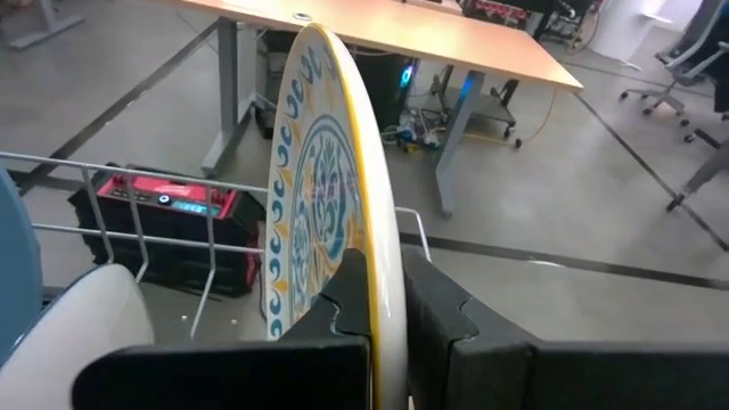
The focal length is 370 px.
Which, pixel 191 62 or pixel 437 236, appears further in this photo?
pixel 191 62

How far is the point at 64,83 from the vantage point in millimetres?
2146

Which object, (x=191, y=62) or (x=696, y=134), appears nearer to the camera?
(x=191, y=62)

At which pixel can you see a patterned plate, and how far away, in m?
(325, 181), 0.150 m

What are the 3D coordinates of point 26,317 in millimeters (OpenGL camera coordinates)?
(-196, -67, -214)

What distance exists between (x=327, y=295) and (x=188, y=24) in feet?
12.319

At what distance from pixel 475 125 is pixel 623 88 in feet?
8.865

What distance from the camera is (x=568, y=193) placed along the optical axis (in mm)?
2359

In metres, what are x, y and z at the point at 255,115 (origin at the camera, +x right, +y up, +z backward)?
(-0.647, 0.526, -2.241)

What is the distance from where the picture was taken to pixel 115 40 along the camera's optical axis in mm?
2676

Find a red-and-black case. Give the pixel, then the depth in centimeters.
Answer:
(165, 211), 107.7 centimeters

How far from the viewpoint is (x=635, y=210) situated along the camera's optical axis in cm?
236.8

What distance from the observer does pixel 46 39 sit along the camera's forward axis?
8.170 ft

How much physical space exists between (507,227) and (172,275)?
1.601 meters

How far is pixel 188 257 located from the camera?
1210 millimetres

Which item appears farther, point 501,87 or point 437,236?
point 501,87

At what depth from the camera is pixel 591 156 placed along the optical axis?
2.813m

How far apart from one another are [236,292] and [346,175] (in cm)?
133.9

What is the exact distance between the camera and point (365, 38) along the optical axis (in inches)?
55.74
